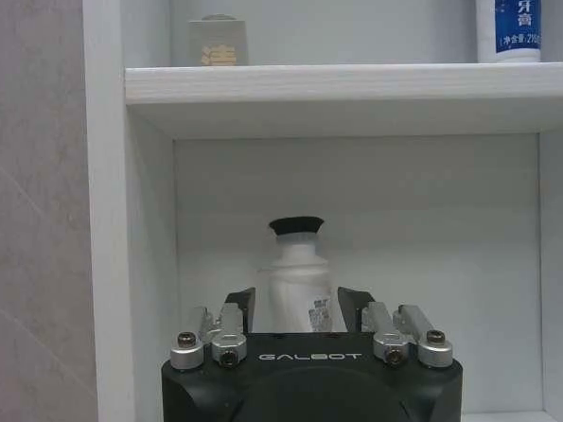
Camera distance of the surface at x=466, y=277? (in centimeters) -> 26.4 centimeters.
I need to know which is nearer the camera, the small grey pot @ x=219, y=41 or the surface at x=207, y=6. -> The small grey pot @ x=219, y=41.
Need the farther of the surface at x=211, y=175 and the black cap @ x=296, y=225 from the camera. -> The surface at x=211, y=175.
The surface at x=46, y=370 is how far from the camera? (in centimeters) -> 27.5 centimeters.
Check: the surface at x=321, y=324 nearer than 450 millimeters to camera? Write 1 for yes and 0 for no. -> 1
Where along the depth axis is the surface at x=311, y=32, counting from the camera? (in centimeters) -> 26.0 centimeters.
